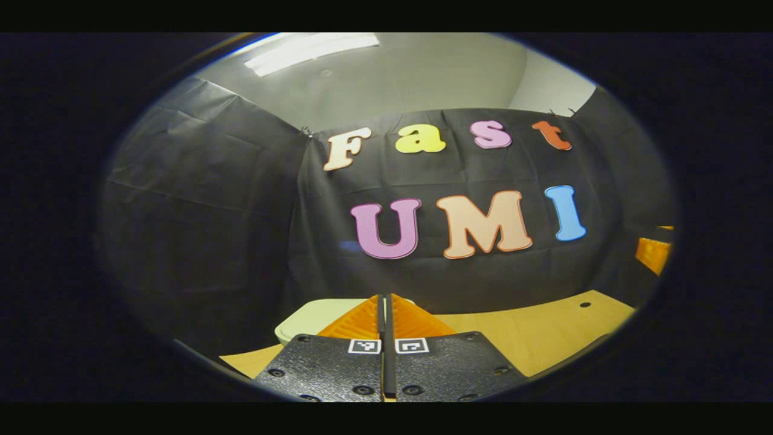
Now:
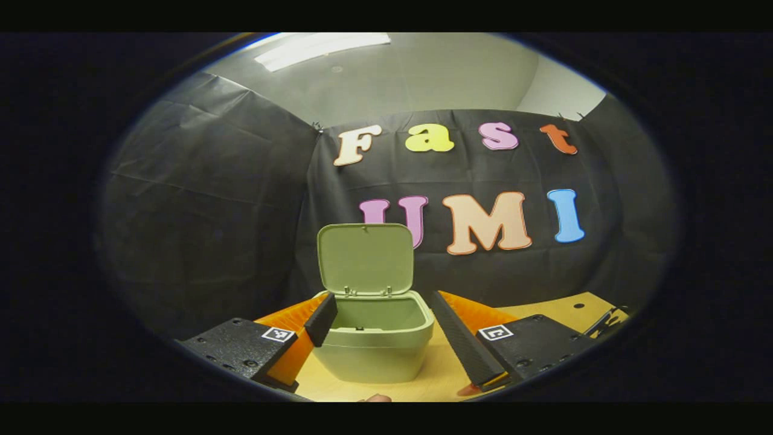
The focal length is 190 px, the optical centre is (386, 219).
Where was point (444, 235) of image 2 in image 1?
[440, 238]
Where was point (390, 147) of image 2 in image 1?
[380, 150]
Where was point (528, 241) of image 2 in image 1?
[528, 242]
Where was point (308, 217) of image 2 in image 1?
[300, 224]
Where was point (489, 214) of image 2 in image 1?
[486, 214]
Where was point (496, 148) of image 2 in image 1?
[489, 146]
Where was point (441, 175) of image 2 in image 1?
[433, 176]
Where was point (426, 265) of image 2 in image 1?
[423, 270]
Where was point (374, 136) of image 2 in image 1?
[364, 139]
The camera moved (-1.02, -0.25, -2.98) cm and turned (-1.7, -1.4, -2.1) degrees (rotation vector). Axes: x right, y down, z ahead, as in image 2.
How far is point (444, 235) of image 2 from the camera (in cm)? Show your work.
In image 1: (440, 238)
Lens distortion: small
Corrected for the turn = (440, 238) rotated by (1.7, 1.4, 2.1) degrees = (444, 234)
Disparity in y = 234 - 235 = -1 px, too small to triangulate
Depth by eye ≈ 73.1 cm
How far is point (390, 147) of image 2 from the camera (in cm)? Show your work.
In image 1: (380, 150)
Lens distortion: too large to triangulate
Depth by eye ≈ 86.5 cm
